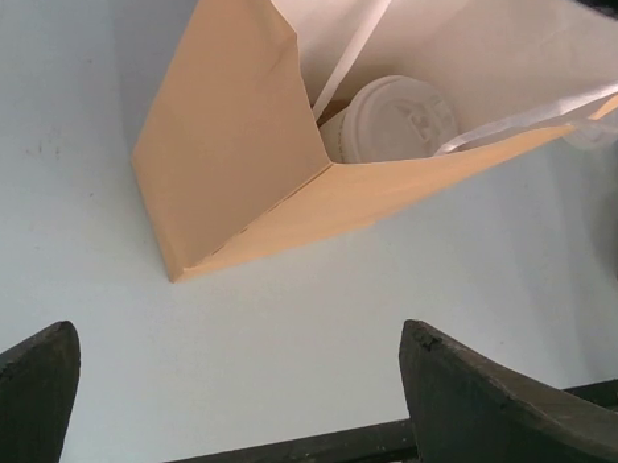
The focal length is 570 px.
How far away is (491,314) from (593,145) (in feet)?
0.855

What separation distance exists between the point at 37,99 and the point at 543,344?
0.548 metres

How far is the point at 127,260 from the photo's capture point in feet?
1.459

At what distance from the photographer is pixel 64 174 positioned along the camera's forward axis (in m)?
0.438

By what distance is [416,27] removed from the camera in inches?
16.66

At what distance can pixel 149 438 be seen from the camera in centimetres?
42.0

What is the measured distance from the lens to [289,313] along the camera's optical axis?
19.63 inches

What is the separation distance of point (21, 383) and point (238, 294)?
1.245 feet

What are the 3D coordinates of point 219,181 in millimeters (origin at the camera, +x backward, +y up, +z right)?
(-321, 28, -51)

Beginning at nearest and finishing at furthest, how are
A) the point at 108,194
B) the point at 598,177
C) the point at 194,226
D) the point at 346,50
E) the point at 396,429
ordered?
the point at 194,226, the point at 346,50, the point at 108,194, the point at 396,429, the point at 598,177

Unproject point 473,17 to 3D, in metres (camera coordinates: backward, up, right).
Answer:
(-0.408, 0.145, 0.110)

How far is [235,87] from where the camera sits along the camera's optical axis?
0.910ft

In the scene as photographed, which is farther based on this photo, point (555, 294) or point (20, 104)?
point (555, 294)

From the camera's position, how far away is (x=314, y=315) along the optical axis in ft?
1.668

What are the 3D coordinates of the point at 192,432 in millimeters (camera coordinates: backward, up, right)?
(-436, -160, -93)

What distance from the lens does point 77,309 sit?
0.418m

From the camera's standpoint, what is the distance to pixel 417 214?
58.7cm

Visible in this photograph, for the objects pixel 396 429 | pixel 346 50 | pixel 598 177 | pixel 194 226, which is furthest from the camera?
pixel 598 177

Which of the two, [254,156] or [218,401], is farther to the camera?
[218,401]

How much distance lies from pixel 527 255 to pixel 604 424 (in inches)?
23.21

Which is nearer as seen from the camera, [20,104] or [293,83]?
[293,83]

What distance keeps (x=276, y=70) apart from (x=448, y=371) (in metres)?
0.167

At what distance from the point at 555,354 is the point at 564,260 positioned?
0.353 feet
